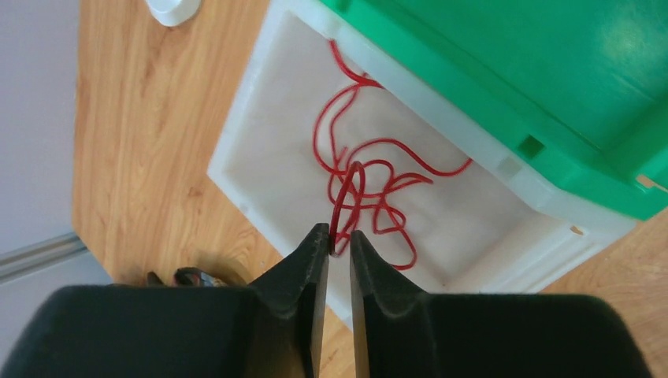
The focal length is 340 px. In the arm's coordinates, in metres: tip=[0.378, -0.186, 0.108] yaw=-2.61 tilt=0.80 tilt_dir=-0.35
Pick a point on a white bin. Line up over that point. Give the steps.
White bin: pixel (502, 230)
Where the gripper would land: (417, 189)
Offset right in the picture: about 0.054 m
Offset up in the picture: about -0.017 m
Picture right, in the arm's axes = (cos(yaw), sin(yaw)) = (cos(-2.61), sin(-2.61)) = (-0.862, -0.507)
Picture up, in the arm's axes = (-sin(yaw), cos(yaw)) = (0.507, -0.862)
Move = offset right * picture right + offset up * picture up = 0.054 * (-0.862, -0.507) + (-0.017) * (0.507, -0.862) = (-0.055, -0.013) m
Goal = tip + move = (0.378, -0.186) + (-0.055, -0.013) = (0.323, -0.199) m
Distance to move = sqrt((-0.055)^2 + (-0.013)^2) = 0.057 m
Lined up before the move (within 0.02 m)? 0.057 >= 0.02, so no
